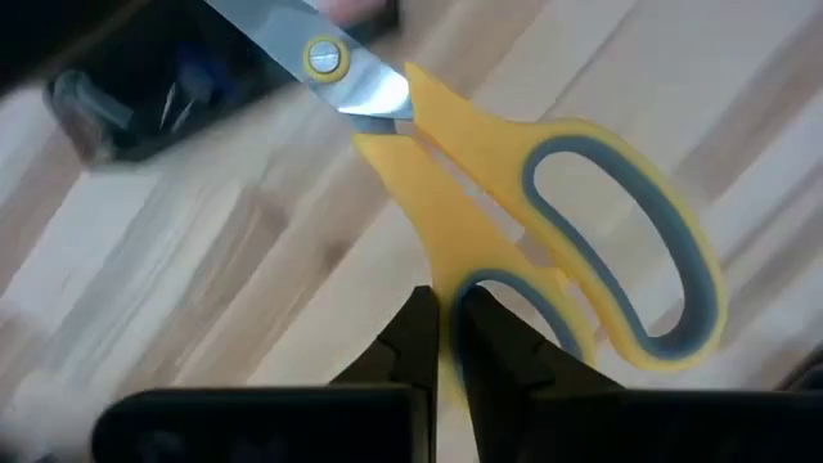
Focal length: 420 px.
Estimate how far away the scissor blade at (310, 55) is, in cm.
8.7
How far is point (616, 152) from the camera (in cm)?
9.4
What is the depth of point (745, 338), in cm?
30.0
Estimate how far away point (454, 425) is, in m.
0.318
